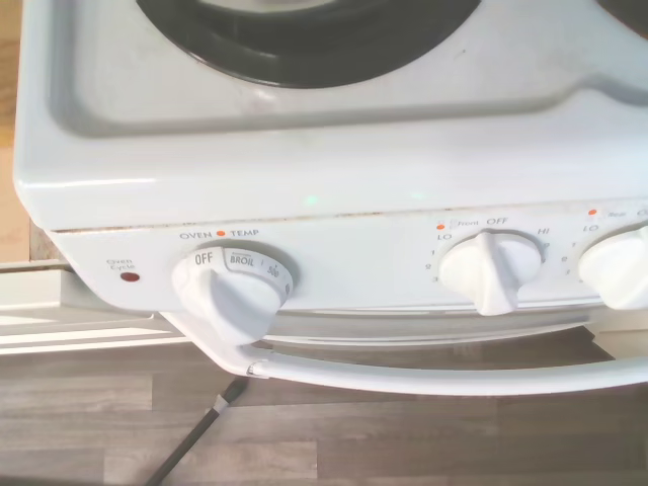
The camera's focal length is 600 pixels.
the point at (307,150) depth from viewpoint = 26 cm
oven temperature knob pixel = (234,282)
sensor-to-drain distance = not in the image
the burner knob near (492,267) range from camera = 29 cm
